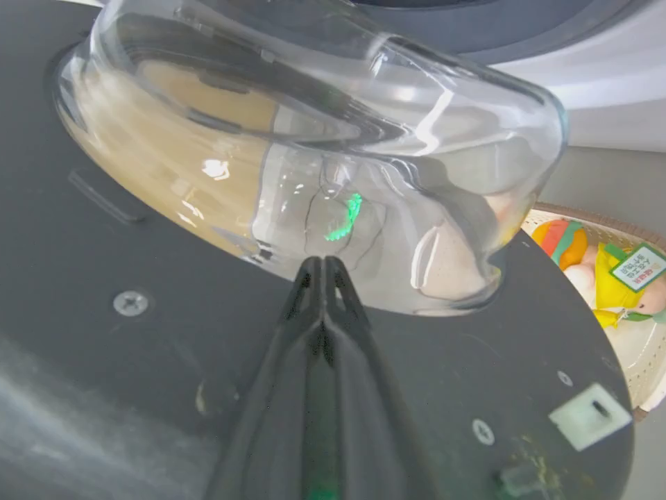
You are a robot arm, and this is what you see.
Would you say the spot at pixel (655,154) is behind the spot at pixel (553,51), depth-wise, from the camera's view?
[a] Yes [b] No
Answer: a
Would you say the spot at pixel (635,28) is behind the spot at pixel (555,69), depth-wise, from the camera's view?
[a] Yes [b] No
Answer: b
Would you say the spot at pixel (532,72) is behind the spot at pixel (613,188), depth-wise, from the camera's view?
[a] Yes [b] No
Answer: b
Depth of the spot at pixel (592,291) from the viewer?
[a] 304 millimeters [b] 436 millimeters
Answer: b
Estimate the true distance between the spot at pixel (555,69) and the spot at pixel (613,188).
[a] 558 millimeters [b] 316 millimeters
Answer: b
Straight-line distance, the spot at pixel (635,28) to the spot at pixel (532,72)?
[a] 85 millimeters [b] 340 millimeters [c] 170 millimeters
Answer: a
